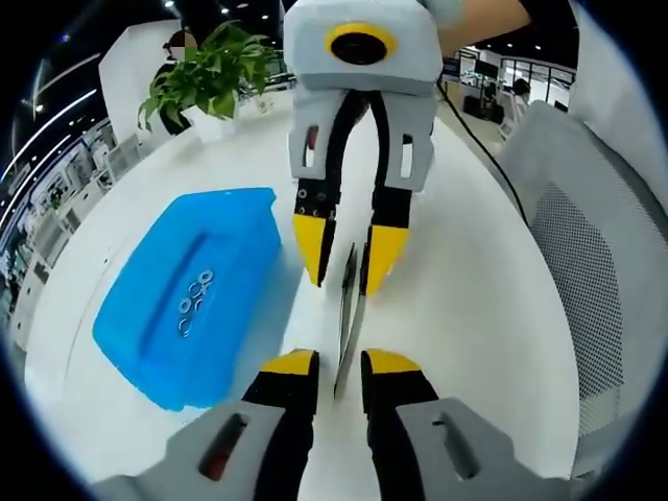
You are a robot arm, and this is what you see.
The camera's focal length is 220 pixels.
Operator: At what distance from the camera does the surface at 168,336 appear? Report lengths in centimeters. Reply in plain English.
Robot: The surface at 168,336 is at a depth of 13.0 cm.
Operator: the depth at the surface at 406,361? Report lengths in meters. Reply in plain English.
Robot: In camera coordinates, the surface at 406,361 has a depth of 0.092 m.
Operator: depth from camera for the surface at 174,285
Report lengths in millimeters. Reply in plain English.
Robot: The camera sees the surface at 174,285 at a depth of 165 mm.
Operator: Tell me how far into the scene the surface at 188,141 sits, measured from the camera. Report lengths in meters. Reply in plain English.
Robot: The estimated depth of the surface at 188,141 from the camera is 0.594 m.
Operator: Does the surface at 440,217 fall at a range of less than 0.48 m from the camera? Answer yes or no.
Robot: yes
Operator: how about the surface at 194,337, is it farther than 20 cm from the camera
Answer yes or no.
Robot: no
